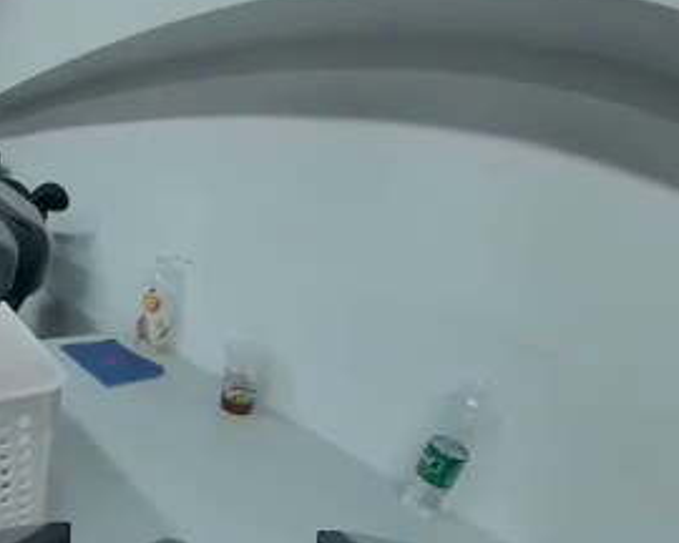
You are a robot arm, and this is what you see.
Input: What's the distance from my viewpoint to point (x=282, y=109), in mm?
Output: 760
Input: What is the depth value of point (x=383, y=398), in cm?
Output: 65.9
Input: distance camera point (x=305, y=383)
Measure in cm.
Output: 72.3
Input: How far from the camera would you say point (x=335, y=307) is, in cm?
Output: 70.5
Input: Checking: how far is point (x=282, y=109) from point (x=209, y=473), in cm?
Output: 68.3
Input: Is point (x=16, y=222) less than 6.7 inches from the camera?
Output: yes
